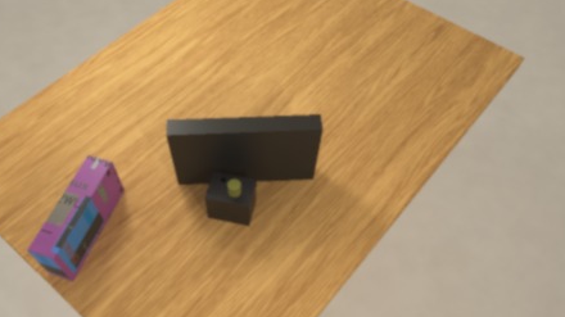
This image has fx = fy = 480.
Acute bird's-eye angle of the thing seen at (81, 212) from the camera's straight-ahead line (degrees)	13
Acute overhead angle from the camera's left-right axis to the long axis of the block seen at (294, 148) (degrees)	5
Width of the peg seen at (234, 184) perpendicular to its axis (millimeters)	17
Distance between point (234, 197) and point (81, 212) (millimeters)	196
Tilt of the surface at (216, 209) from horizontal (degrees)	90
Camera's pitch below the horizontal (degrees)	54
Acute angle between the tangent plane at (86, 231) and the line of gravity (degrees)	0
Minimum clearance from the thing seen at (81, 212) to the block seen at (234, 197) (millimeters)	132
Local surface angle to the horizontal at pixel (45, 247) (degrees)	1
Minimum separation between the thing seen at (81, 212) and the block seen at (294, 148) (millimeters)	79
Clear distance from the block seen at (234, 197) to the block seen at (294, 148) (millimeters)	16
